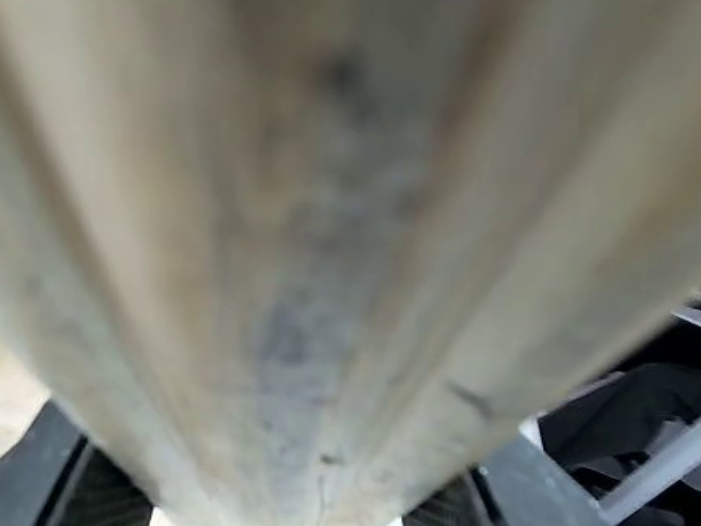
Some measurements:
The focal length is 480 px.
Q1. Looking at this photo, is the surface at (128, 494) or the surface at (212, 333) farther from where the picture was taken?
A1. the surface at (128, 494)

Q2. Looking at this photo, is the surface at (214, 482) or the surface at (485, 98) farther from where the picture was taken?
A2. the surface at (214, 482)

Q3. How far apart, point to point, are the surface at (301, 137) and the surface at (340, 206)?
A3. roughly 0.5 cm

Q4. Find the distance between the surface at (340, 206) and the camera.
A4. roughly 3.4 cm

Q5. If I'm looking through this camera, how far away is the surface at (301, 137)?
A5. roughly 3.1 cm

